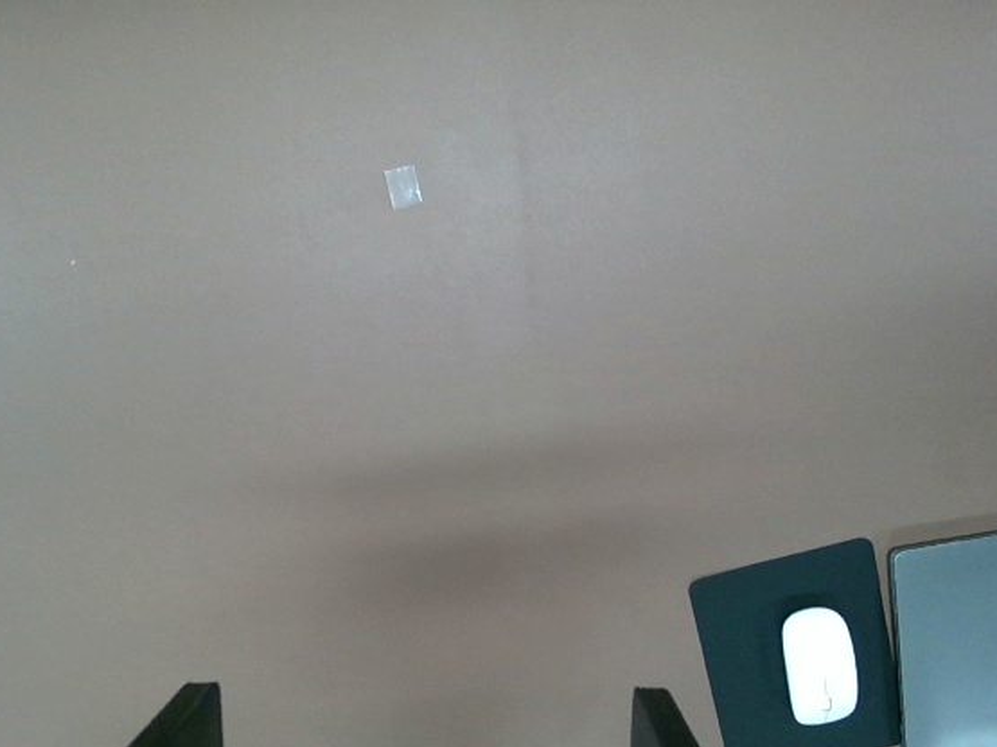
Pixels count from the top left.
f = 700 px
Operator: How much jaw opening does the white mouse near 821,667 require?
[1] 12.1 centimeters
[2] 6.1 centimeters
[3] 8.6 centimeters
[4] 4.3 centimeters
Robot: 2
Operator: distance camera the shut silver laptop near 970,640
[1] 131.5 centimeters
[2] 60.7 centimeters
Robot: 2
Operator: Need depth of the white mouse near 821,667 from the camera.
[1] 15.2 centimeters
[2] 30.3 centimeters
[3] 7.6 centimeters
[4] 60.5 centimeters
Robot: 4
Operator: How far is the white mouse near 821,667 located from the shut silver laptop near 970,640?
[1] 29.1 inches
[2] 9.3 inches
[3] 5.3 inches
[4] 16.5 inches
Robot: 3
